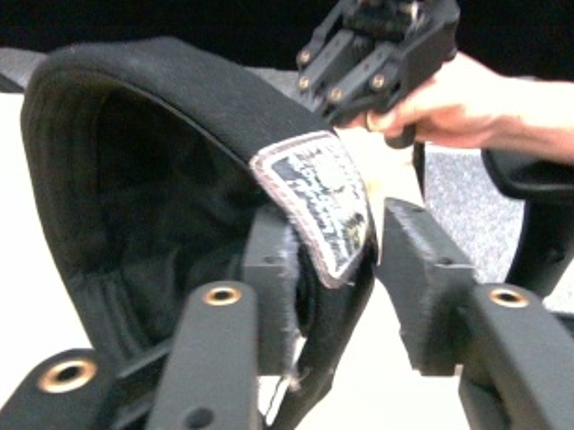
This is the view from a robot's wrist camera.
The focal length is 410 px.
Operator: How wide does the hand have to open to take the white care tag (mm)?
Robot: 32 millimetres
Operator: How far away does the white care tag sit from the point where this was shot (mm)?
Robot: 91 millimetres
